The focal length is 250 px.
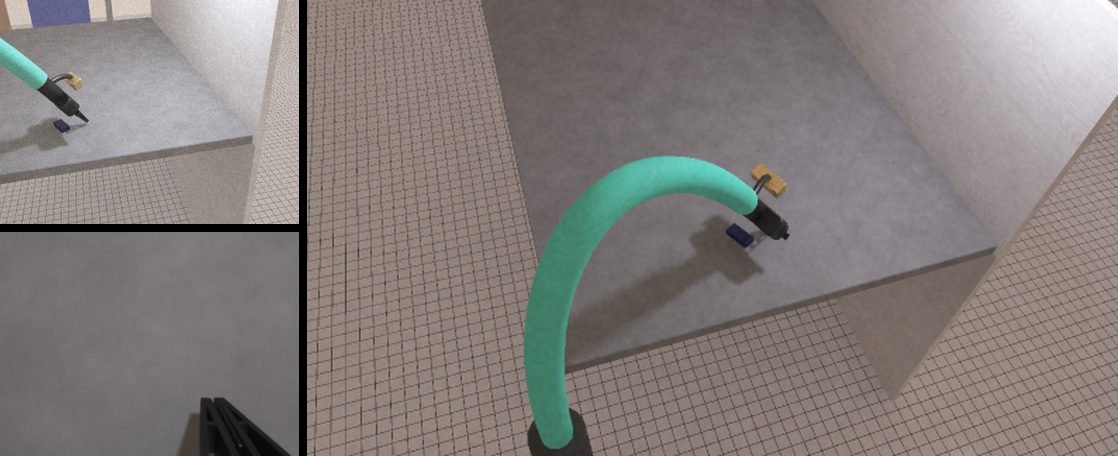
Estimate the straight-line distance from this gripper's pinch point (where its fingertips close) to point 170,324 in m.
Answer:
0.05

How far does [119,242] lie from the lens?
0.470 ft

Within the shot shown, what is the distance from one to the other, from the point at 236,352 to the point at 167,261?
0.06 m

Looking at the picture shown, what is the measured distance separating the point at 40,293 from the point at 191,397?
0.307 ft

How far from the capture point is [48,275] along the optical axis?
136mm

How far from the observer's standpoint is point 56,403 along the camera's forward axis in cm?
11.5

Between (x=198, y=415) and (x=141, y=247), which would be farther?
(x=141, y=247)

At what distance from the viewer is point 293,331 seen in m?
0.13

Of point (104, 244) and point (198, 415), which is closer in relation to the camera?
point (198, 415)

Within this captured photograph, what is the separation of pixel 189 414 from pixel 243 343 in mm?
44

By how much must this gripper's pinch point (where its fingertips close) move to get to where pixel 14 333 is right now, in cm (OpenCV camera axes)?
(-9.3, -3.2, 2.1)

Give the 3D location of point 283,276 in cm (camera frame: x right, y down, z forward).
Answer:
(7.3, -3.7, 13.7)

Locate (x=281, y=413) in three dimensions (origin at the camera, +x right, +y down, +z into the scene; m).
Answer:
(0.060, 0.032, 0.115)

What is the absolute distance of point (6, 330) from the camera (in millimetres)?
126

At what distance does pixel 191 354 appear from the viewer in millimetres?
123

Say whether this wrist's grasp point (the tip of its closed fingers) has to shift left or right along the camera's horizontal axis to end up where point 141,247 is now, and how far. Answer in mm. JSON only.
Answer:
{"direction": "left", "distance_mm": 30}

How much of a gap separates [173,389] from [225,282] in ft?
0.21

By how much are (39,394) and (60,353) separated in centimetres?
2.1

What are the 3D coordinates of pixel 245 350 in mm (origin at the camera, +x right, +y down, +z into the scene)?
(47, 3, 124)

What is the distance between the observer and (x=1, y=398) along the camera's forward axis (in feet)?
0.38

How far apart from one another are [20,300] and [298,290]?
0.482 ft

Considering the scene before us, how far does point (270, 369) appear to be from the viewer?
0.12 m

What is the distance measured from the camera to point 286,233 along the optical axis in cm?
14.7
